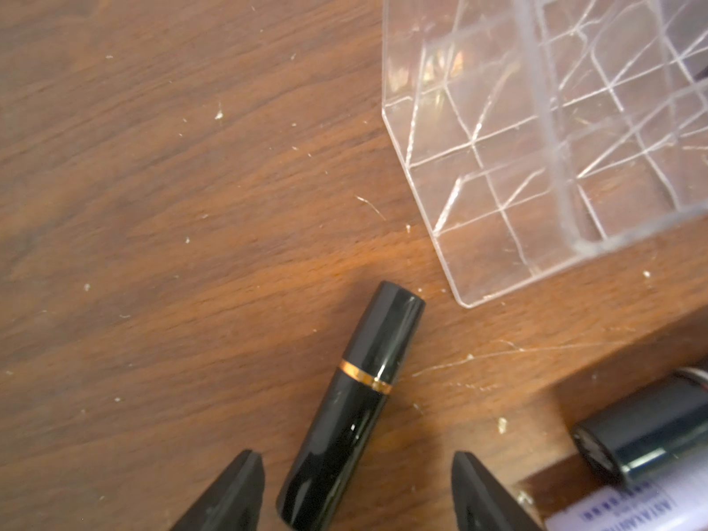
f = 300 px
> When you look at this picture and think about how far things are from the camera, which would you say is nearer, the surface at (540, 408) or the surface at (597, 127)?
the surface at (540, 408)
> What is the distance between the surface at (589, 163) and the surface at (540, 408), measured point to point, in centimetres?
9.3cm
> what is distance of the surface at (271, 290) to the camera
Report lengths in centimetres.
12.4cm
